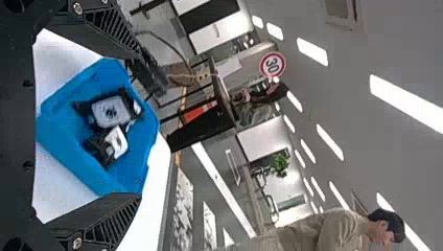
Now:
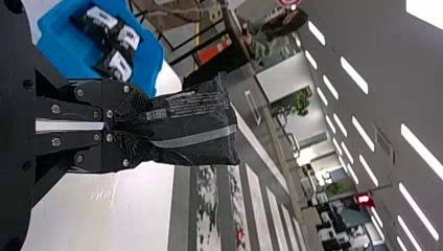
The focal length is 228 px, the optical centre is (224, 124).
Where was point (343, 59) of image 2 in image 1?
[318, 125]
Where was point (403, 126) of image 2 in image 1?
[378, 194]
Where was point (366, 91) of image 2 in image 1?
[341, 157]
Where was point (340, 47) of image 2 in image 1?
[316, 116]
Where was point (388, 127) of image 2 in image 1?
[363, 193]
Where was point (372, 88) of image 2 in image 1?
[346, 154]
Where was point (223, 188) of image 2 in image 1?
out of view
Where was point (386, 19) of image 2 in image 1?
[354, 96]
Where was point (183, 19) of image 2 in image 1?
[173, 82]
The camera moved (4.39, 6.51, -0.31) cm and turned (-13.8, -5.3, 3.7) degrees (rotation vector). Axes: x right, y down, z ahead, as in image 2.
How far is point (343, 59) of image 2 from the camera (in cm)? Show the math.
In image 1: (318, 125)
Lens distortion: small
Corrected for the turn = (318, 125) rotated by (13.8, 5.3, -3.7) degrees = (345, 60)
Disparity in x = 345 - 343 = 2 px, too small to triangulate
Depth by eye ≈ 487.6 cm
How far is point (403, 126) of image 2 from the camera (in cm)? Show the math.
In image 1: (378, 194)
Lens distortion: small
Corrected for the turn = (378, 194) rotated by (13.8, 5.3, -3.7) degrees = (406, 129)
Disparity in x = 406 - 403 = 3 px, too small to triangulate
Depth by eye ≈ 371.3 cm
